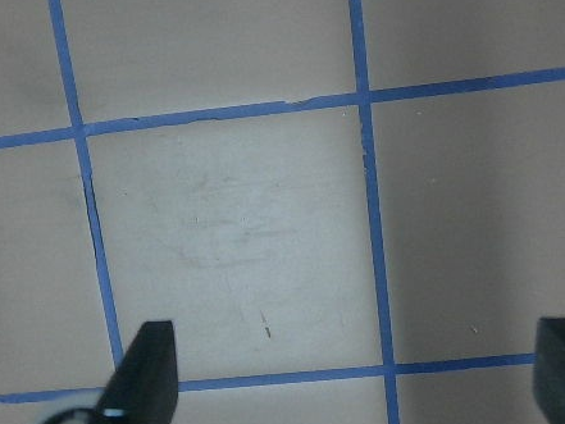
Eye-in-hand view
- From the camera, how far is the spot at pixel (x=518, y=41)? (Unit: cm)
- 45 centimeters
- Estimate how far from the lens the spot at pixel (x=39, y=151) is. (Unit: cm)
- 51 centimeters
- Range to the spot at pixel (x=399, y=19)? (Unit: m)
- 0.46 meters
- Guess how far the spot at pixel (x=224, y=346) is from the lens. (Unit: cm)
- 54 centimeters
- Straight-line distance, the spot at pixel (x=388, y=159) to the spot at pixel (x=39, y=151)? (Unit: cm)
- 29 centimeters
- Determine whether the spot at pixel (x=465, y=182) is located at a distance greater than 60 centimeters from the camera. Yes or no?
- No
